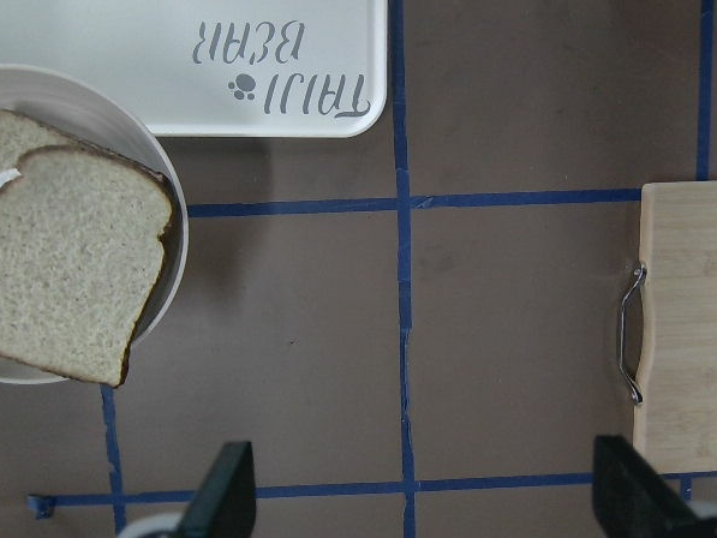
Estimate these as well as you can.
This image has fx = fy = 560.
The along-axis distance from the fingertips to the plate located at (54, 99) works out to 19 cm.
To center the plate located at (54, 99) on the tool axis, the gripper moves 21 cm to the left and 13 cm up.
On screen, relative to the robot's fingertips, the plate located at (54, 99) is higher.
